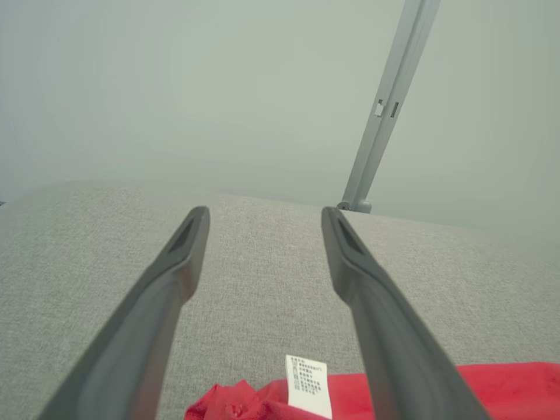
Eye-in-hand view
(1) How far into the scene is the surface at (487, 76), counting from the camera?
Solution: approx. 62.8 cm
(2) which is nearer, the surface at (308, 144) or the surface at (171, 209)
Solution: the surface at (171, 209)
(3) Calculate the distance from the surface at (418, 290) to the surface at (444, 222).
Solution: approx. 60.1 cm
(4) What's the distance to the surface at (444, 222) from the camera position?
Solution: approx. 82.0 cm
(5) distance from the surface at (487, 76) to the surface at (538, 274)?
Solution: approx. 45.9 cm
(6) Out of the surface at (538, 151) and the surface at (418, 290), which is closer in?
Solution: the surface at (418, 290)
